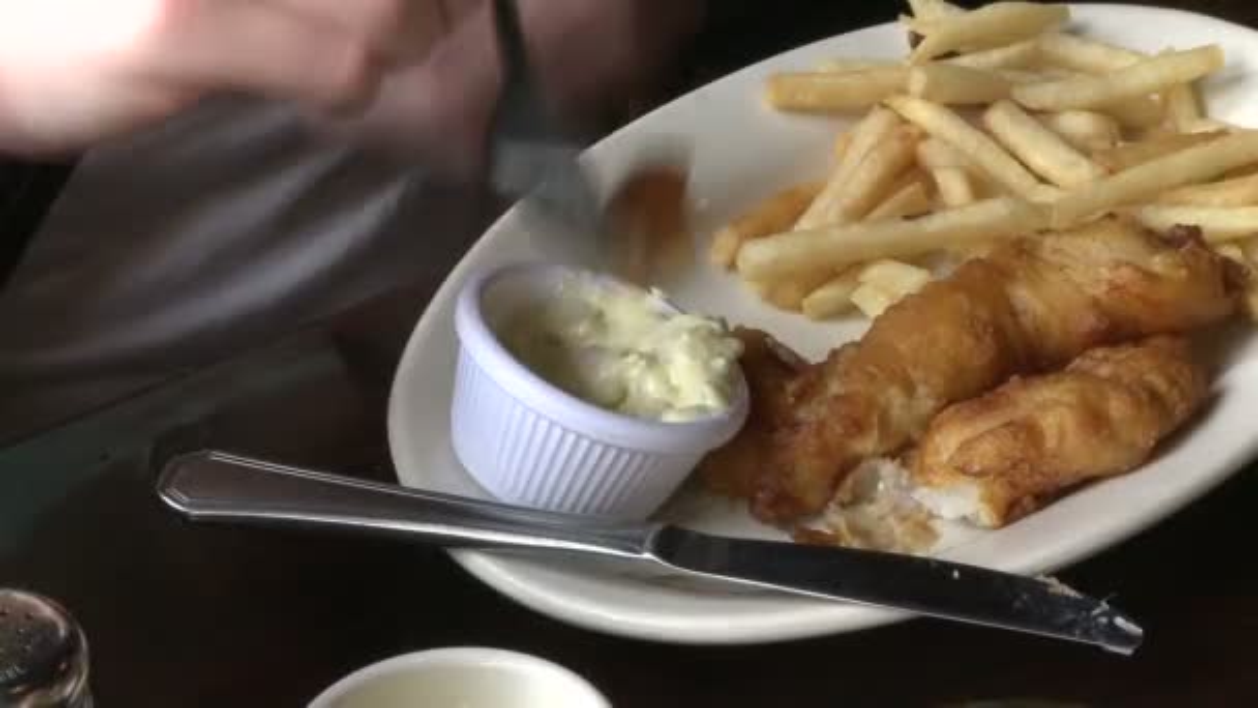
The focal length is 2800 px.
What's the camera's distance to the small white bowl @ x=559, y=423?
Answer:
~620 millimetres
The french fry @ x=886, y=239 vs the silver knife @ x=638, y=543, which is nearer the lens?
Answer:
The silver knife
What's the straight distance from the french fry @ x=886, y=239 over to the tartar sauce @ x=627, y=350?
Answer:
~91 millimetres
If you measured straight from the spot at pixel x=311, y=251 to the spot at pixel x=466, y=98 with a ruler, what would you get?
Answer:
~179 millimetres
Need depth of the fried fish fillet @ x=963, y=352 from the camera.
Answer:
~650 millimetres
